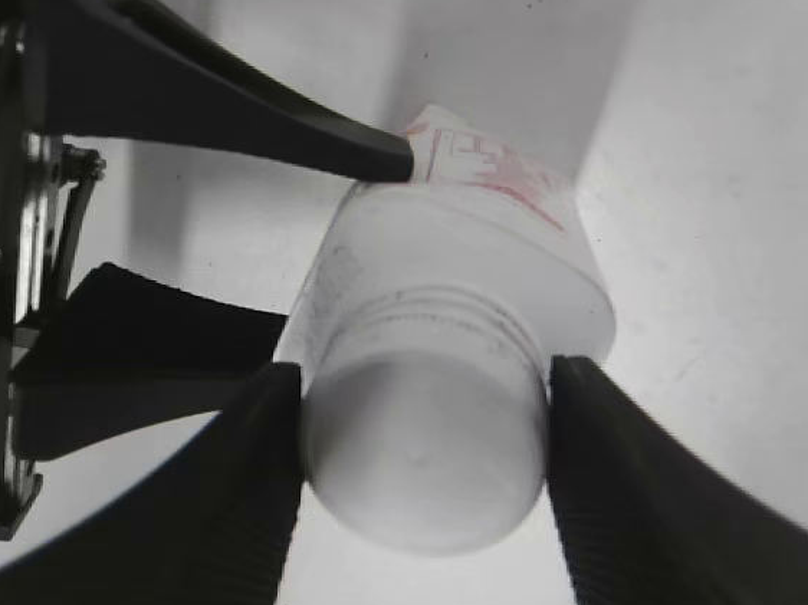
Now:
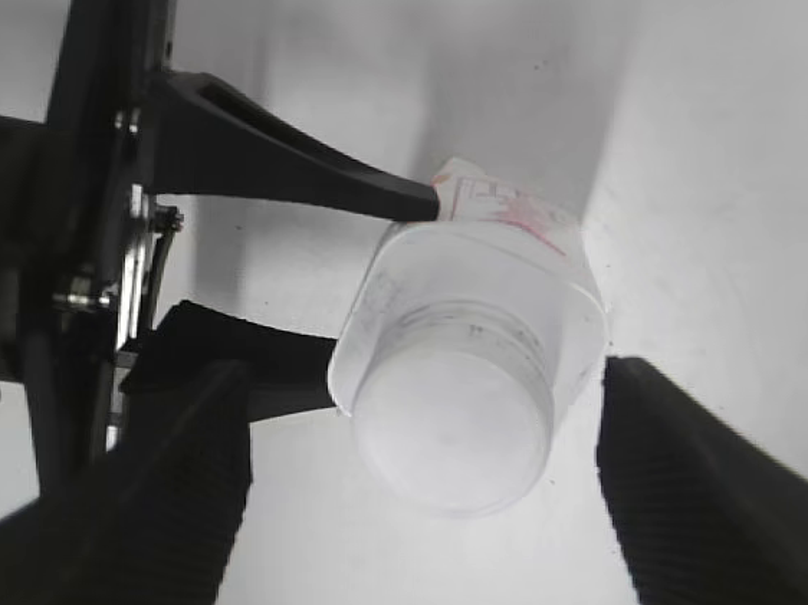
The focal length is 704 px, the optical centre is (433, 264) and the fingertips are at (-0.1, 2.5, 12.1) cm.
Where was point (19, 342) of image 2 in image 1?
out of view
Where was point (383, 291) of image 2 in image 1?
[341, 268]
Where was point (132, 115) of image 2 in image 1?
[18, 31]
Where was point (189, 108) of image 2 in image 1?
[95, 26]
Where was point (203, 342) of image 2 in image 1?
[125, 318]
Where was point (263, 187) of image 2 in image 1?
[195, 132]
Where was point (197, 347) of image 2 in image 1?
[117, 323]
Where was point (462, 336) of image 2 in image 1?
[438, 334]
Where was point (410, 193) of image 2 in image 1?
[378, 146]
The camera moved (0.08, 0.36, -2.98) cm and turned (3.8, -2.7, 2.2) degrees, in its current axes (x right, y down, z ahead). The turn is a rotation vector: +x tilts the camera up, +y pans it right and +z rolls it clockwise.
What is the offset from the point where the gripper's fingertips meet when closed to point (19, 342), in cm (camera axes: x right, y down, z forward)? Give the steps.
Same point in image 1: out of view, so can't triangulate
Depth by eye ~ 15.3 cm
Right of the camera = (x - centre x) * depth / focal length = (19 - 433) * 15.3 / 704 = -9.0 cm
Down from the camera = (y - centre y) * depth / focal length = (342 - 264) * 15.3 / 704 = 1.7 cm
From the fingertips = (right, down, depth) - fingertips = (-9.0, 1.7, 15.3) - (-0.1, 2.5, 12.1) = (-8.9, -0.8, 3.2) cm
Between the fingers? no
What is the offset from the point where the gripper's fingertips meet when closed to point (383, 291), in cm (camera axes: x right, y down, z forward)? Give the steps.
Same point in image 1: (341, 268)
Lens distortion: small
Corrected for the turn = (341, 268) rotated by (-3.8, 2.7, -2.2) degrees = (375, 318)
Parallax in y = 318 - 291 = 27 px
Pixels from centre = 318 - 264 = 54 px
Depth = (focal length * move down - pixels from centre * move ahead) / parallax = (704 * 0.36 - 54 * (-2.98)) / 27 = (253.44 - (-160.92)) / 27 = 414.36 / 27 = 15.3 cm
Right of the camera = (x - centre x) * depth / focal length = (383 - 433) * 15.3 / 704 = -1.1 cm
Down from the camera = (y - centre y) * depth / focal length = (291 - 264) * 15.3 / 704 = 0.6 cm
From the fingertips = (right, down, depth) - fingertips = (-1.1, 0.6, 15.3) - (-0.1, 2.5, 12.1) = (-1.0, -1.9, 3.2) cm
Between the fingers? no
